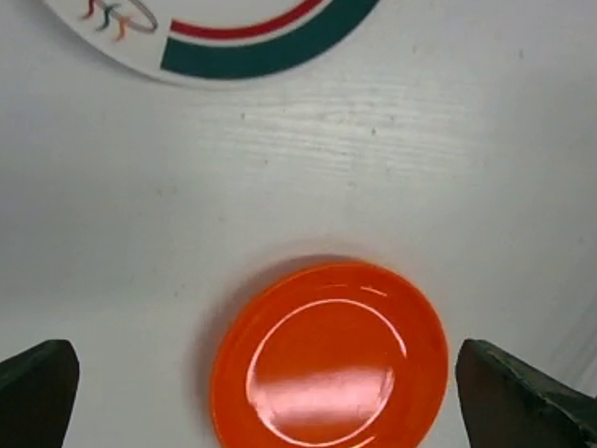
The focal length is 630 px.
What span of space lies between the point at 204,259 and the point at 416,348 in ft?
0.466

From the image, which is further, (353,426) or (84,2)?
(353,426)

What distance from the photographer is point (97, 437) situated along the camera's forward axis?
35.2 cm

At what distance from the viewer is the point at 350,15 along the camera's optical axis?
319 millimetres

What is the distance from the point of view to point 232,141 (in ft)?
1.119

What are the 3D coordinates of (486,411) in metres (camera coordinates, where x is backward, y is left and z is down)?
(-0.126, -0.038, 0.038)

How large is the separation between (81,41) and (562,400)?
0.287 meters

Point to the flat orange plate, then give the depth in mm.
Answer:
[327,377], 378 mm

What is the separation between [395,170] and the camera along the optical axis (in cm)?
36.7

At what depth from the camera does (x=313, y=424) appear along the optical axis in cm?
38.1

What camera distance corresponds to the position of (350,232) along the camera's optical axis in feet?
1.206

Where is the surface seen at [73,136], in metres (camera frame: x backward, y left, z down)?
(-0.320, 0.114, -0.044)

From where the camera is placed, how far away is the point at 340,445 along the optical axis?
388 millimetres

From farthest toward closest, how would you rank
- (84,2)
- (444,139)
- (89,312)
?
(444,139) > (89,312) > (84,2)

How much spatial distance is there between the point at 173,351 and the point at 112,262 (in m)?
0.062

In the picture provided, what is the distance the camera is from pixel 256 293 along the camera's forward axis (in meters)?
0.360

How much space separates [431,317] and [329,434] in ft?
0.316
